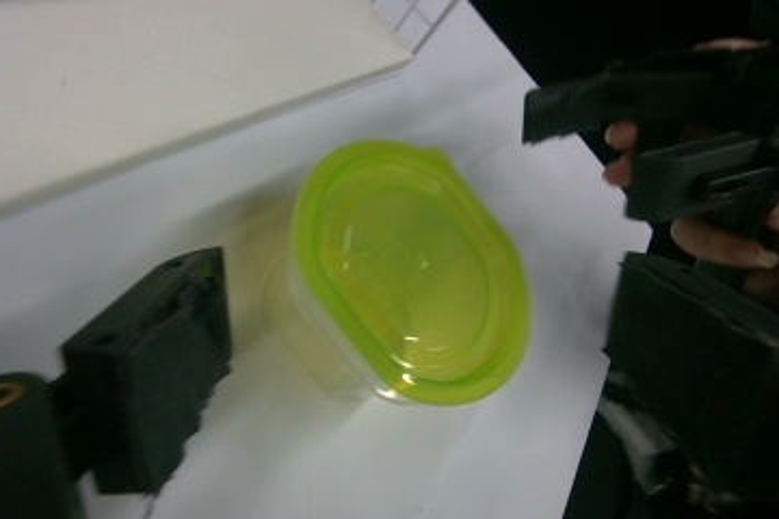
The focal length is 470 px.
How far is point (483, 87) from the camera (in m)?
0.401
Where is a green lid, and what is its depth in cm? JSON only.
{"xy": [410, 267], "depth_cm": 17.0}
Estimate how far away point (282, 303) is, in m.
0.201
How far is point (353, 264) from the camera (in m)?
0.155
